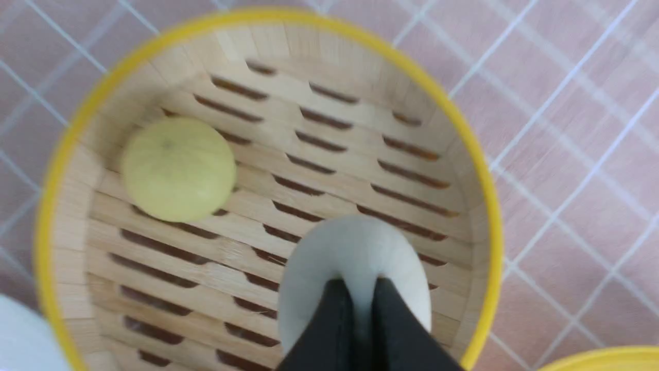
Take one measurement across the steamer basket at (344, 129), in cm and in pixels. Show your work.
Physical size ≈ 22.9 cm
Edge pixels: (44, 192), (493, 187)
Size in pixels = √((493 − 44)² + (192 − 187)²) = 449 px
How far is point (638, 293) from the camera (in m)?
0.290
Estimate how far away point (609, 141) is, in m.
0.302
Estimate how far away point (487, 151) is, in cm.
30.1
